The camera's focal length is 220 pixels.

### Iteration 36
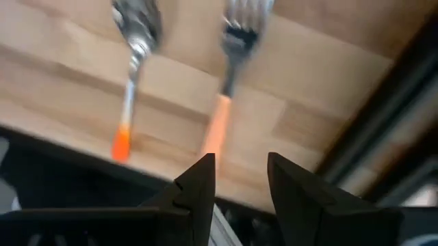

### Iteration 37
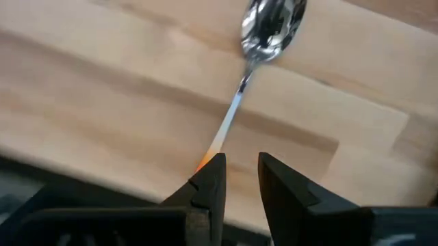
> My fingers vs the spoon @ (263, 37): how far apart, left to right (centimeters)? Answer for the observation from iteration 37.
Right by 1.7 centimetres
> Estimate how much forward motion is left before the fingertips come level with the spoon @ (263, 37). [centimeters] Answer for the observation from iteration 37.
Roughly 6.5 centimetres
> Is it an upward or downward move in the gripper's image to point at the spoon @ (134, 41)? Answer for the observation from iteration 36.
Up
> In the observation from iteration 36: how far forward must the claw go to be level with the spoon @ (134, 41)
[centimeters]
Roughly 8.1 centimetres
